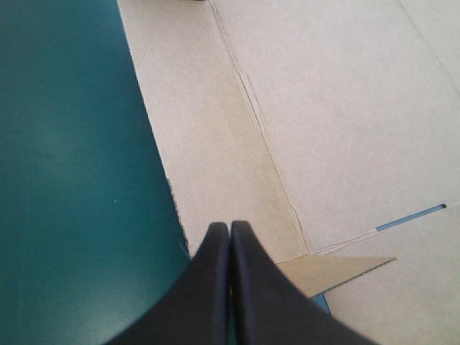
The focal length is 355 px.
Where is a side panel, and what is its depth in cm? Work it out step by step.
Position in the image: (216, 144)
Edge pixels: (156, 144), (250, 115)
Apparent size = sqrt((250 - 156)**2 + (144 - 115)**2) = 98 px
Actual size ~ 9.1 cm
Depth = focal length * actual size / apparent size = 355 * 9.1 / 98 = 33.0 cm
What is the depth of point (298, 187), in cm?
30.7
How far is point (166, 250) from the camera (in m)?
0.297
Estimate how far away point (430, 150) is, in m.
0.307
